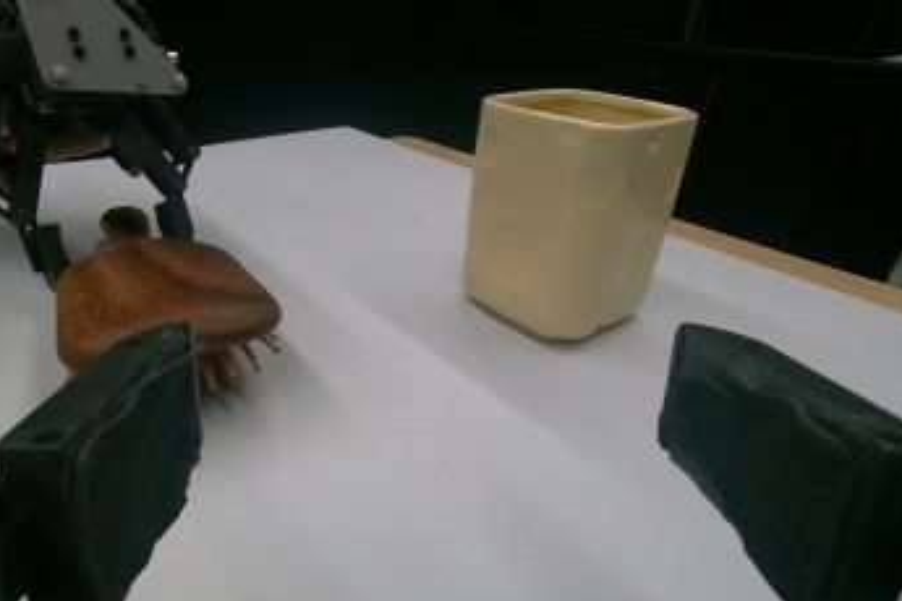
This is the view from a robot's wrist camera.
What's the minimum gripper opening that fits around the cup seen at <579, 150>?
Roughly 9.6 centimetres

